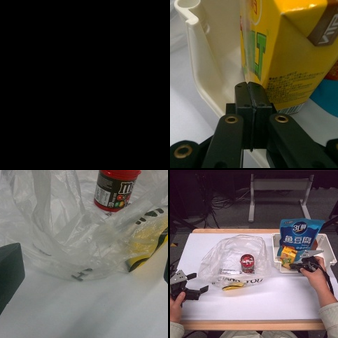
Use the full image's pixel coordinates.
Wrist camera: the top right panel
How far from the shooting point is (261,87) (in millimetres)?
89

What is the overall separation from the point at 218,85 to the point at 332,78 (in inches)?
3.90

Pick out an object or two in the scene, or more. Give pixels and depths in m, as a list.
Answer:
- yellow carton (286, 52): 0.078 m
- white tray (202, 66): 0.119 m

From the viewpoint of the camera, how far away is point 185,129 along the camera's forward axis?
0.136 m

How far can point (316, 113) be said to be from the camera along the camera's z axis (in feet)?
0.500

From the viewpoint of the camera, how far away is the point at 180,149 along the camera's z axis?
54 mm

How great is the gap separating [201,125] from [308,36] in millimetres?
117

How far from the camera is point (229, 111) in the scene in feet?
0.270

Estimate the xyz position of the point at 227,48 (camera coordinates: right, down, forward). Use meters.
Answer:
(-0.030, -0.041, 0.173)

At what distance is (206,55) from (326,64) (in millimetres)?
82

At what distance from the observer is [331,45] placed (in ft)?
0.259

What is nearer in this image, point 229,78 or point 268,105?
point 268,105

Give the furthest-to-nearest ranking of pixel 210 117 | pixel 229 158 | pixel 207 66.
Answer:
pixel 210 117 > pixel 207 66 > pixel 229 158

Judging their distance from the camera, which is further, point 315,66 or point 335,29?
point 315,66

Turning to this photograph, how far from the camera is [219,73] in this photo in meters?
0.152

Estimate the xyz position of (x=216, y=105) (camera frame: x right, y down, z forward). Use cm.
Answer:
(-3.1, 1.8, 12.3)

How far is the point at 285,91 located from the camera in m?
0.099

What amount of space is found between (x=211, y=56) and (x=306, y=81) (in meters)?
0.074
